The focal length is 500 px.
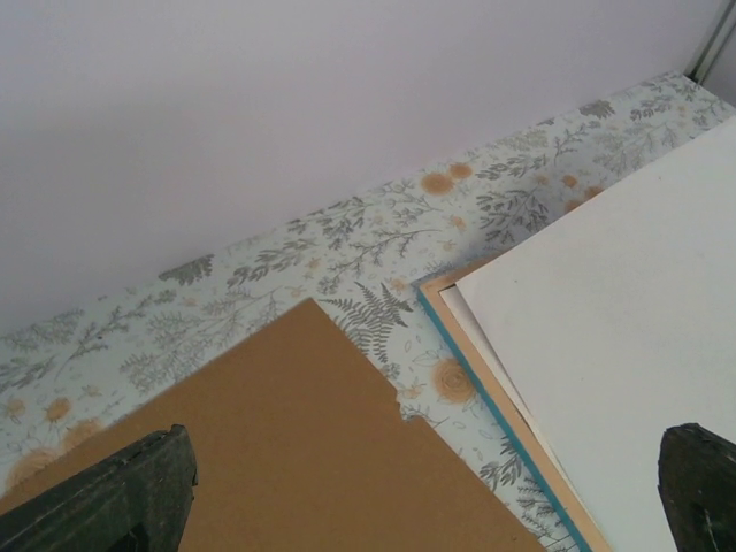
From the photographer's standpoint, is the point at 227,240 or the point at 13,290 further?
the point at 227,240

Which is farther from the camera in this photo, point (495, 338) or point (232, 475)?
point (495, 338)

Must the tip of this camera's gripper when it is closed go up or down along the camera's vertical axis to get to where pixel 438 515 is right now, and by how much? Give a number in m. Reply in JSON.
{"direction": "down", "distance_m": 0.159}

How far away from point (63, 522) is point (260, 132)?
1.481ft

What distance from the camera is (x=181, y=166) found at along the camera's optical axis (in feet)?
1.54

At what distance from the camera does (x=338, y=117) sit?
1.690 feet

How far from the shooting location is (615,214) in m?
0.43

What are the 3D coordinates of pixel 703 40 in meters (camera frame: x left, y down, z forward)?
(-0.542, -0.381, 0.750)

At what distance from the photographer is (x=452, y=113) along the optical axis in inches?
23.34

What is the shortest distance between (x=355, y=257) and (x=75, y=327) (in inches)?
11.27

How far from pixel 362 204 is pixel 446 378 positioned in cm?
24.3

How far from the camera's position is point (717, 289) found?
0.39 meters

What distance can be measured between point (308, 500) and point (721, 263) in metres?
0.39

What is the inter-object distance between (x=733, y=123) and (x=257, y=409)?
1.636 ft

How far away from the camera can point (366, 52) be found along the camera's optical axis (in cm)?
47.0

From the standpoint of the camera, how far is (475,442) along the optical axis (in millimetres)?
432

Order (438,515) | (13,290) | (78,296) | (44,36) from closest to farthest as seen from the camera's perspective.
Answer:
(44,36) < (438,515) < (13,290) < (78,296)

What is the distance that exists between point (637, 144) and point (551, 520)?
525 millimetres

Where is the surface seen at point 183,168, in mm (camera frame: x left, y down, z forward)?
(167, -98, 470)

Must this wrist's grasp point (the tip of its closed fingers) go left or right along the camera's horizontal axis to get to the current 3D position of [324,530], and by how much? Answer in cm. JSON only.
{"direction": "left", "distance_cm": 4.4}

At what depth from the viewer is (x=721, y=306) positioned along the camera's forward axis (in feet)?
1.25

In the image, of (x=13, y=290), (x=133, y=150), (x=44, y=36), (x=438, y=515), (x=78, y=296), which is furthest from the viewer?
(x=78, y=296)

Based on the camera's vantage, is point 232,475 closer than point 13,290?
Yes

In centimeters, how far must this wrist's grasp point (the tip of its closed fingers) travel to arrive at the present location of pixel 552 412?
36.6

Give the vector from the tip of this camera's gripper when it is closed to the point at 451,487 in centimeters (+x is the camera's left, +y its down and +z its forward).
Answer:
(-5.9, 14.1, 31.3)

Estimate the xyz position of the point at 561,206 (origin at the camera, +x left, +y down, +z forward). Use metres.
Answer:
(-0.241, -0.086, 0.596)

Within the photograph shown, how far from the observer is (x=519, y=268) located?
46.5 cm
